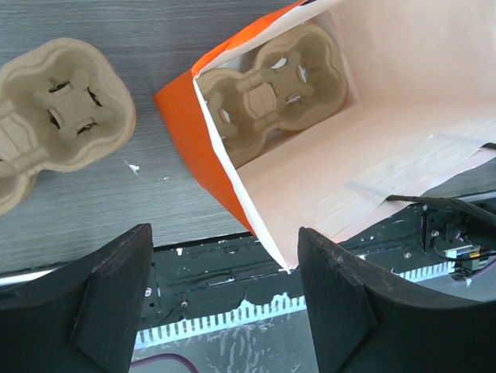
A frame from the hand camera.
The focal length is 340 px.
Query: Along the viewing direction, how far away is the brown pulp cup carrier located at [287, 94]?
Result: It's about 43.4 cm away.
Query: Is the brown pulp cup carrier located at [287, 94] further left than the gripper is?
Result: no
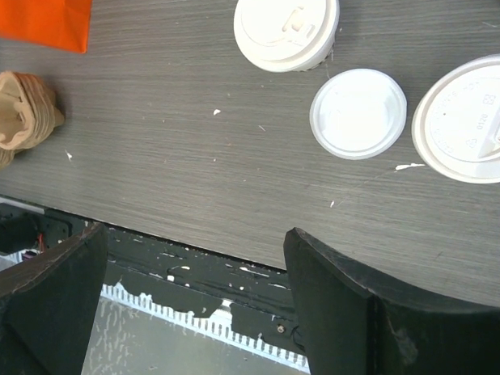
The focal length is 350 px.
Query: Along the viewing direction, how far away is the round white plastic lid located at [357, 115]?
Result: It's about 35.8 cm away.
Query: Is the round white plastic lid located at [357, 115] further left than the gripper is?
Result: no
